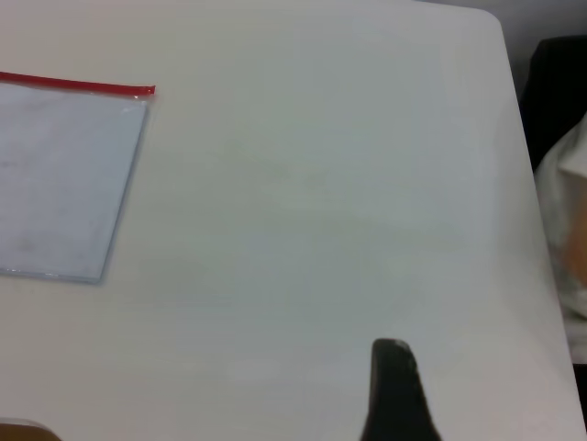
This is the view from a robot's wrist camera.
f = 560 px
What distance separates the point at (160, 310) from the camera?
About 49.0 centimetres
If you measured from the camera, would the point at (249, 61) or the point at (397, 302) be closer?
The point at (397, 302)
Estimate the camera's range to the point at (168, 232).
About 53.0 centimetres
Which is the far one, the point at (108, 390) or the point at (244, 169)?
The point at (244, 169)
I need the actual distance from the point at (397, 302) to the point at (108, 390), not the on-screen one.
About 26.0 centimetres
Give me the depth of the point at (236, 175).
About 57.2 centimetres
Measure the point at (249, 61) to the point at (168, 232), straight line.
About 24.9 centimetres
